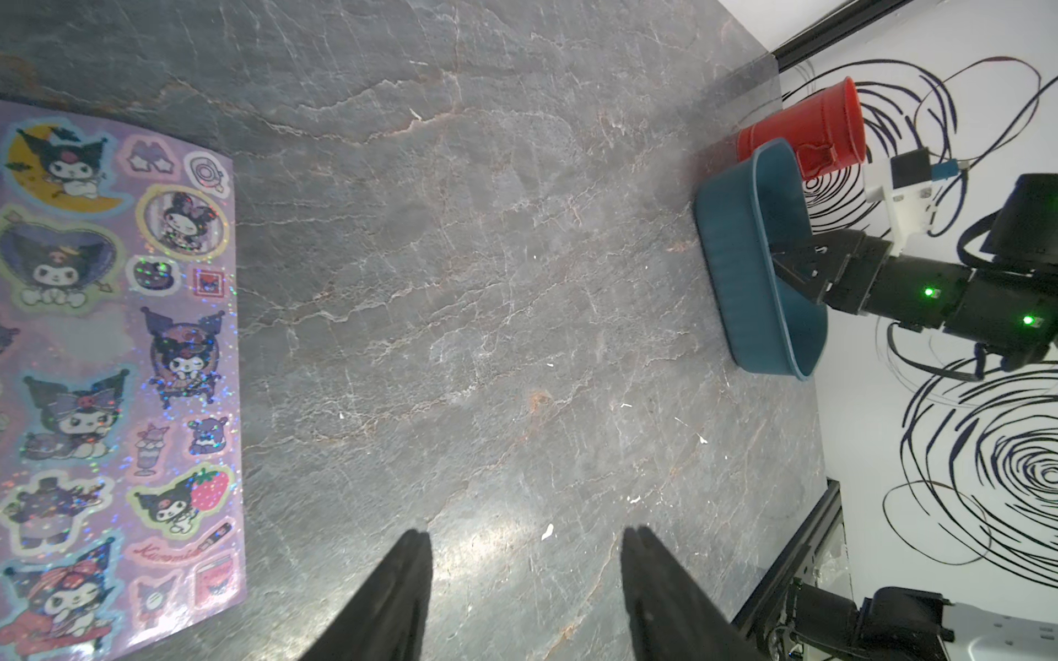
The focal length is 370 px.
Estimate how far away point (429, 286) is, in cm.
20.8
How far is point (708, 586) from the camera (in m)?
0.374
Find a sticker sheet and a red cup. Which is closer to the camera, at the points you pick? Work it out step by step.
Sticker sheet: at (119, 354), depth ≈ 13.0 cm
Red cup: at (821, 125), depth ≈ 42.9 cm
Depths: 13.0 < 42.9
Answer: sticker sheet
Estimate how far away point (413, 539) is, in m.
0.089
